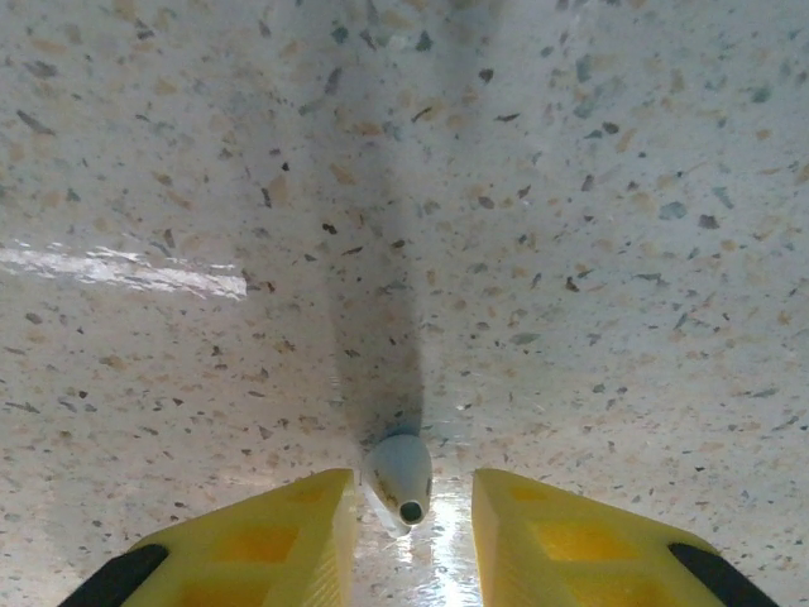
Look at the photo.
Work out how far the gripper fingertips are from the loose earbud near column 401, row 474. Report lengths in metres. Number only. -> 0.006
